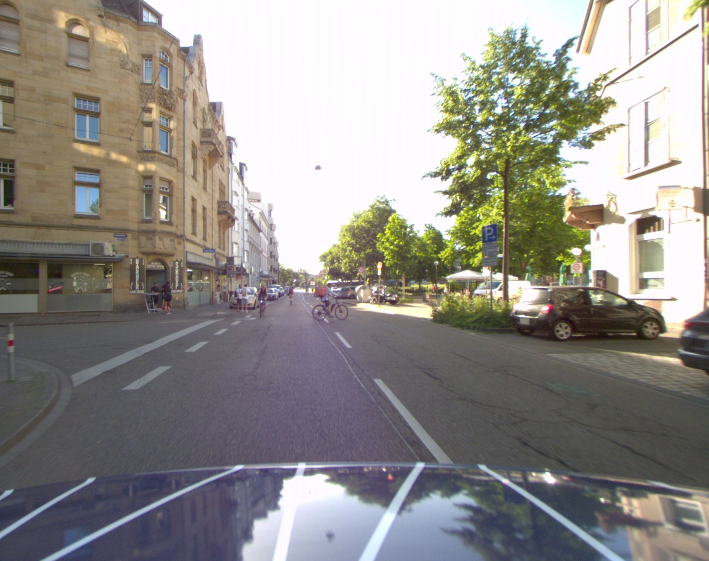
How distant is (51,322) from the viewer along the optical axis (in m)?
14.3

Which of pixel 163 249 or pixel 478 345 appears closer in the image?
pixel 478 345

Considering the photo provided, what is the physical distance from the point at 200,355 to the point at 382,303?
21.1 m

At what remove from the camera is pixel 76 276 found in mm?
16099

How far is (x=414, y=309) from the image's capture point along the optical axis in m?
26.9

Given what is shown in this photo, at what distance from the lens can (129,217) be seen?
17.5 m

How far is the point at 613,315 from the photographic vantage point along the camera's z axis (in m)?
10.3

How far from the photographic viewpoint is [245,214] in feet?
144

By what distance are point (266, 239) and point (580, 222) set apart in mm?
63989

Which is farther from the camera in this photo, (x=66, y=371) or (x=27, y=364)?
(x=27, y=364)

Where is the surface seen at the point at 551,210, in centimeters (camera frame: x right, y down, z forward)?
(1720, -622, 3468)

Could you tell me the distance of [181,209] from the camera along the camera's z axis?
20628 mm

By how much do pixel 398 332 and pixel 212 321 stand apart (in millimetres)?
9141

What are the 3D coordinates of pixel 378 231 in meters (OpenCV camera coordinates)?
(2.07, -4.77, 35.23)

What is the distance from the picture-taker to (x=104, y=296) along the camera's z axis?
55.1 feet

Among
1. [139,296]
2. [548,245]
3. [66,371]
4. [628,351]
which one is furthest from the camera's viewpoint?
[548,245]

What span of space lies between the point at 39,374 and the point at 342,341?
7334 millimetres

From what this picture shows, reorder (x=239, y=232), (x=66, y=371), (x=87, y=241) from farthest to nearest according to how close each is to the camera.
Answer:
1. (x=239, y=232)
2. (x=87, y=241)
3. (x=66, y=371)

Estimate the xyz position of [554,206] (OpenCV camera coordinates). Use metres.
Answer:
(17.81, -6.73, 35.37)

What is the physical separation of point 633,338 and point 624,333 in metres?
0.22

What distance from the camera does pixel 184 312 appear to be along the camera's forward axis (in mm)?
19627

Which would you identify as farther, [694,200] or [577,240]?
[577,240]

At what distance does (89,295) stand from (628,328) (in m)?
21.8
